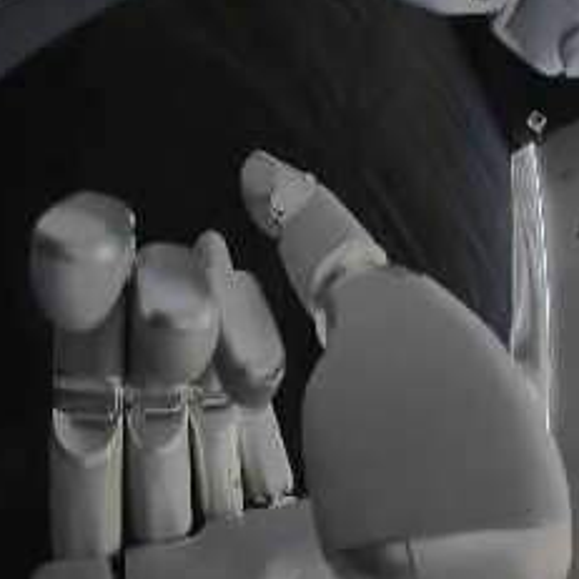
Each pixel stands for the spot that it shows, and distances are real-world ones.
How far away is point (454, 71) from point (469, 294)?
1244 millimetres

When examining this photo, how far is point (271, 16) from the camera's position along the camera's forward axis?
0.948 metres

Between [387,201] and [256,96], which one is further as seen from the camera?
[387,201]

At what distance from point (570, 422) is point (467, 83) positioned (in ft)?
6.029

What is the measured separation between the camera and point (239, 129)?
32.13 inches

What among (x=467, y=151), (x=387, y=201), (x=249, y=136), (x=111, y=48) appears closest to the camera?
(x=111, y=48)

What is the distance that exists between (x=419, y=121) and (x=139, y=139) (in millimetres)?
1255

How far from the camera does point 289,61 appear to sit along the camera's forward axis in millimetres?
963

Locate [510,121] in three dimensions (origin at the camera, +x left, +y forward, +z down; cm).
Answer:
(-185.5, 239.8, -115.8)

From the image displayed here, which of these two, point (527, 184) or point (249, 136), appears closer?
point (249, 136)

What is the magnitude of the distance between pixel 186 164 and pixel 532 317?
6.799 ft

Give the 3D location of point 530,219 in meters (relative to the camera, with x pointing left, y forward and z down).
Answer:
(-1.752, 2.101, -0.428)

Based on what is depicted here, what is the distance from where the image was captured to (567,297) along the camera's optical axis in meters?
1.662

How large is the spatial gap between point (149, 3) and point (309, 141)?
0.534m

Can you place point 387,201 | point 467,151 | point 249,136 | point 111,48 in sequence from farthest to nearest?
point 467,151 → point 387,201 → point 249,136 → point 111,48

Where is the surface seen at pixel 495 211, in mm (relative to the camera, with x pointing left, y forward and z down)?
(-1310, 1923, -409)

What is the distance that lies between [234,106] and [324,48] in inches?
18.81

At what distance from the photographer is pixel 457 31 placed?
6.970 ft

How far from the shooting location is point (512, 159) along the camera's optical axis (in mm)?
2476

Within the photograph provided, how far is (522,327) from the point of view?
70.83 inches

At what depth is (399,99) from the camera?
4.413 ft

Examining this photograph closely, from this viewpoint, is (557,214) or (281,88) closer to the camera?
(281,88)

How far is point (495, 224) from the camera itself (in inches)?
74.65
